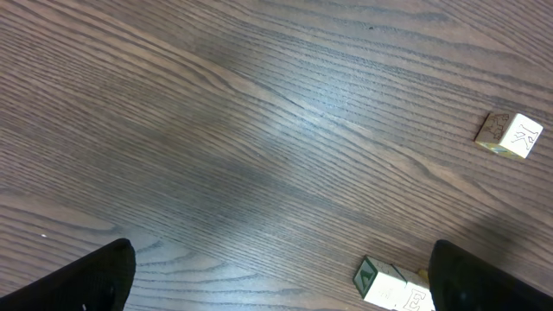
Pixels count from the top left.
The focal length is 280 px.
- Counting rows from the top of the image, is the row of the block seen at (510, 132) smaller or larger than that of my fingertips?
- smaller
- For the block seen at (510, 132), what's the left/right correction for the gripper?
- 197 mm right
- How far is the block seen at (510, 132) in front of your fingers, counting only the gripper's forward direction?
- 150 mm
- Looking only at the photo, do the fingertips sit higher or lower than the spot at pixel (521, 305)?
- higher
